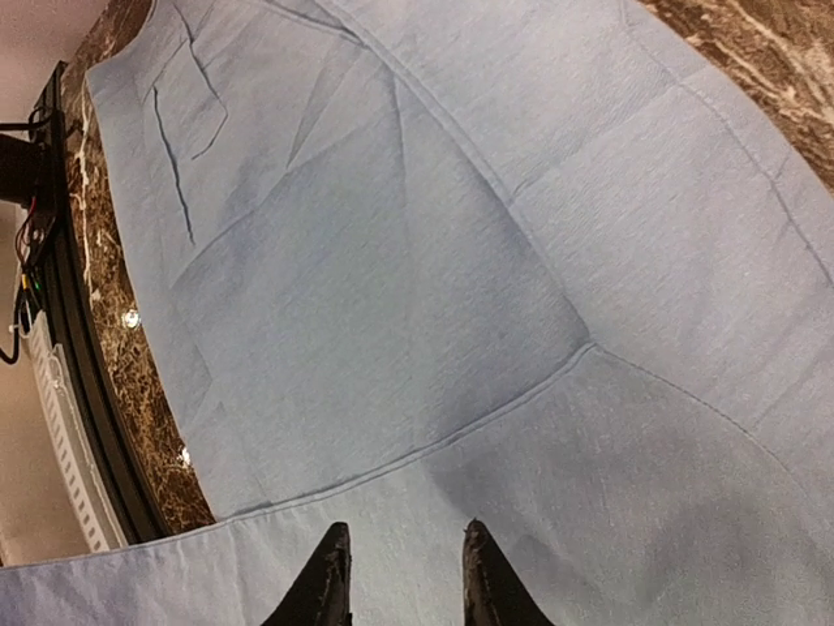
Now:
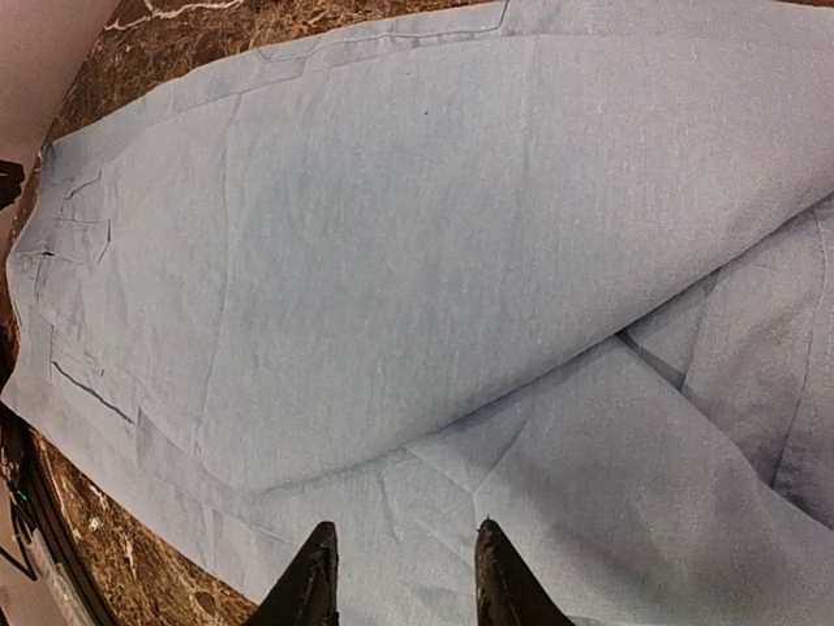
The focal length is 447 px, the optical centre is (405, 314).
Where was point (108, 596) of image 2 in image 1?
[113, 369]
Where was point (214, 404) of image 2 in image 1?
[381, 60]
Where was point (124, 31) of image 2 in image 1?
out of view
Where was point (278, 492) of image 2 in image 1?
[453, 130]
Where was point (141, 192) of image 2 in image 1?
out of view
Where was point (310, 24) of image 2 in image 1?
out of view
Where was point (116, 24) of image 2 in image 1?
out of view
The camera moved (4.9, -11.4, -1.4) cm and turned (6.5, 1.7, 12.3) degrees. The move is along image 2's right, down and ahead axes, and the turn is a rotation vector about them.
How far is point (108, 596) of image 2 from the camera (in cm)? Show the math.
Match in image 1: (113, 369)
Lens distortion: too large to triangulate
Depth by eye ≈ 23.9 cm
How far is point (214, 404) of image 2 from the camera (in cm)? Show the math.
Match in image 1: (381, 60)
Lens distortion: too large to triangulate
Depth by eye ≈ 17.7 cm
